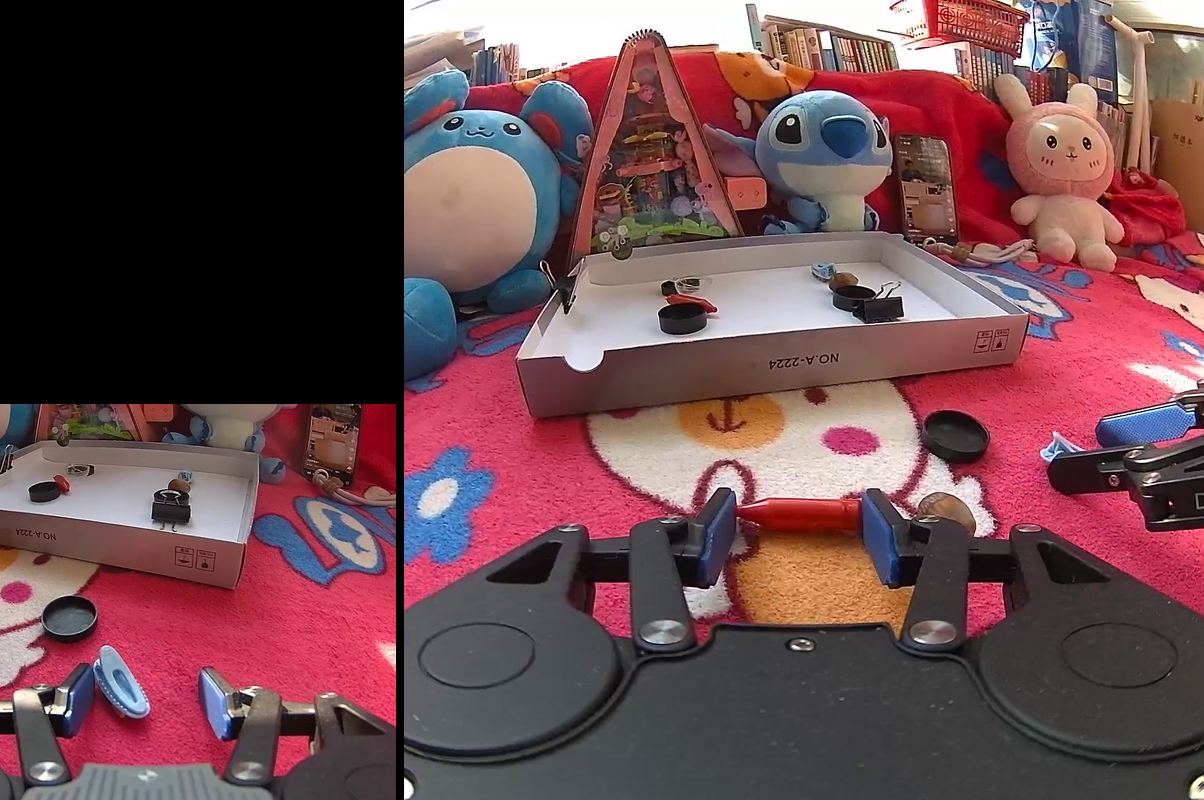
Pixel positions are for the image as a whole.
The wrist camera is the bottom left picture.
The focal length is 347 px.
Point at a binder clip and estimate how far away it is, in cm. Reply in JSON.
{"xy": [171, 511], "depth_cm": 29.0}
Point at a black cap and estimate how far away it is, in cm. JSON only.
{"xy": [70, 618], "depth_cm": 20.4}
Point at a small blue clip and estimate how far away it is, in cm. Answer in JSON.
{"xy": [121, 688], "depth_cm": 15.1}
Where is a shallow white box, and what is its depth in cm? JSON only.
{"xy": [200, 560], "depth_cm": 21.7}
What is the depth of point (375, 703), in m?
0.147
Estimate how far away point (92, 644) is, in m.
0.191
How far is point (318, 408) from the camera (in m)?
0.394
